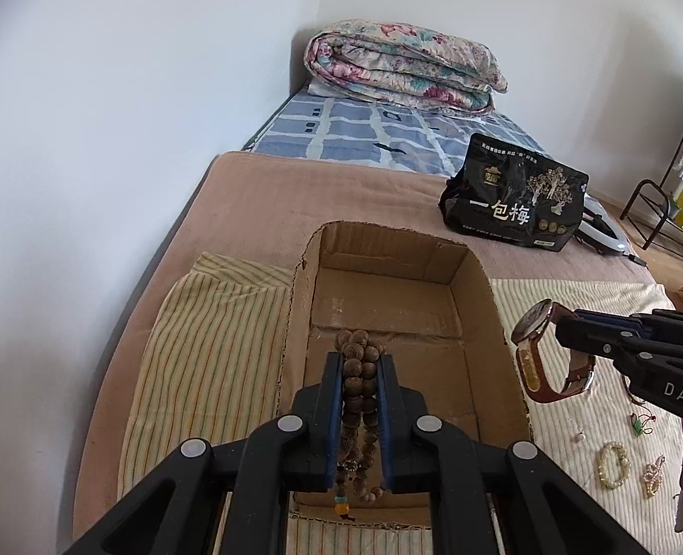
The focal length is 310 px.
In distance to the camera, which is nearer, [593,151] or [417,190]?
[417,190]

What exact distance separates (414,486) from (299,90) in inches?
48.97

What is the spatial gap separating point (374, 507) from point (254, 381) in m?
0.14

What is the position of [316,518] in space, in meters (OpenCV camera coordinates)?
(-0.015, 0.132, 0.135)

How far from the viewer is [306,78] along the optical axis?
107.4 cm

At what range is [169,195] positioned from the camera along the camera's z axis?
36.8 centimetres

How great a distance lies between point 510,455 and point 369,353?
6.9 centimetres

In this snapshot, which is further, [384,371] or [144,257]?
[144,257]

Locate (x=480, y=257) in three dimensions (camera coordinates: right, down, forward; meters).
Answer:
(0.194, -0.028, 0.407)

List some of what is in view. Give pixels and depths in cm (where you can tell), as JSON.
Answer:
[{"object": "pearl bracelet", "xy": [613, 464]}, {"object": "green pendant", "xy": [638, 423]}, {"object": "open cardboard box", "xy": [305, 278], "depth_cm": 28.2}, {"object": "black printed bag", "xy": [514, 202], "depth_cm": 40.6}, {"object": "folded quilt", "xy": [402, 65], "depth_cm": 89.3}, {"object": "striped cloth", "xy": [214, 349], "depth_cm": 26.1}]

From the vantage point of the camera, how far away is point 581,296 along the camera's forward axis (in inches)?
14.73

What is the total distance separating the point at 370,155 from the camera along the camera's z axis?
61.4cm

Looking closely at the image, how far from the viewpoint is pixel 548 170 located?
0.38 m

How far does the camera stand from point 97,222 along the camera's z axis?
0.757 feet

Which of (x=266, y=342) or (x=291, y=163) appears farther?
(x=291, y=163)

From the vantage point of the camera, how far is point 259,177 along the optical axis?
47.3 cm

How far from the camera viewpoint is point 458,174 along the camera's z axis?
1.331 ft

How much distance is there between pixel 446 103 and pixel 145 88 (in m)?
1.03
